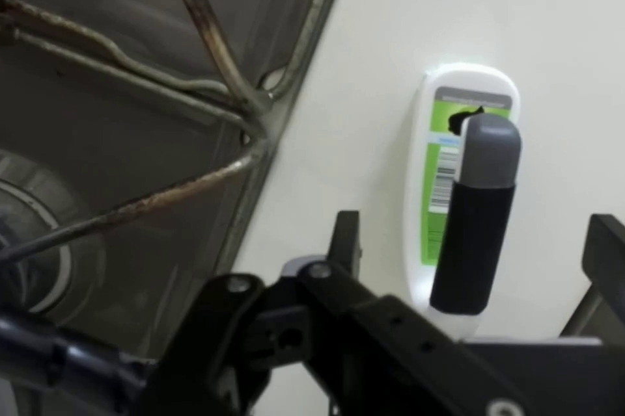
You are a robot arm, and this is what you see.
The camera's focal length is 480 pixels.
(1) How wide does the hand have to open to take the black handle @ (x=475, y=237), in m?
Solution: roughly 0.019 meters
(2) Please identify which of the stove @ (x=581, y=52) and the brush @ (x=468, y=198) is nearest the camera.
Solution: The brush, by the look of it.
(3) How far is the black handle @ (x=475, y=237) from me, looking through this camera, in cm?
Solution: I'd estimate 15.0 centimeters.
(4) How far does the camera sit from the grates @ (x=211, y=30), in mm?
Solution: Its depth is about 156 millimeters.
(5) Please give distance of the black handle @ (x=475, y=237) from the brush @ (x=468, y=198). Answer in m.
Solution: About 0.013 meters, straight-line.
